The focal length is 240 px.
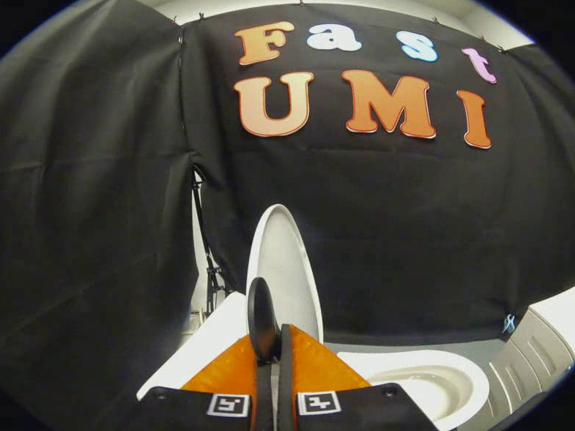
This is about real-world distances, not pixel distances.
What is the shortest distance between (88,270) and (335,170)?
96.1cm

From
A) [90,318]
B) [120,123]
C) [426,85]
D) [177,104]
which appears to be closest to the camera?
[90,318]

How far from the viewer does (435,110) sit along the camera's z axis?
776 millimetres

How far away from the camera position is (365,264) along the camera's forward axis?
3.193ft

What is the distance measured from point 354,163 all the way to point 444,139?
1.410 ft

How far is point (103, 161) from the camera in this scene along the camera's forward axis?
1.948 feet

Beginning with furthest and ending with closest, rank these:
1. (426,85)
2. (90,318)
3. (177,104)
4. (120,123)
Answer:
(177,104) → (426,85) → (120,123) → (90,318)

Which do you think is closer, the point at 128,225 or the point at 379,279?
the point at 128,225

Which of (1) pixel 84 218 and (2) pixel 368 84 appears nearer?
(1) pixel 84 218

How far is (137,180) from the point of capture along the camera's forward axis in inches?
29.30

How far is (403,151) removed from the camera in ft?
2.773

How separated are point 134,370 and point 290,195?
1058 millimetres

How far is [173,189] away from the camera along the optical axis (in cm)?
93.4

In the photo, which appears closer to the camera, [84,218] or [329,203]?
[84,218]

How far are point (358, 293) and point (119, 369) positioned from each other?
108.1 cm

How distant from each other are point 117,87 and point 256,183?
75.2cm

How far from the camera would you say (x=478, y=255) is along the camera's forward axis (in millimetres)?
849

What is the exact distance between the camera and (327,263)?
100.9 cm

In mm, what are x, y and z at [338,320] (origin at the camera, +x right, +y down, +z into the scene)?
(263, 599, 1074)

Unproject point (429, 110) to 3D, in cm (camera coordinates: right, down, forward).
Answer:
(59.3, -51.4, 78.3)

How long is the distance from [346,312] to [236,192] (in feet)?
2.743

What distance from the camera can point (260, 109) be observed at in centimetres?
92.9

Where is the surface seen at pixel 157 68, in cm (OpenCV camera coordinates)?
(-57.2, -78.9, 76.5)
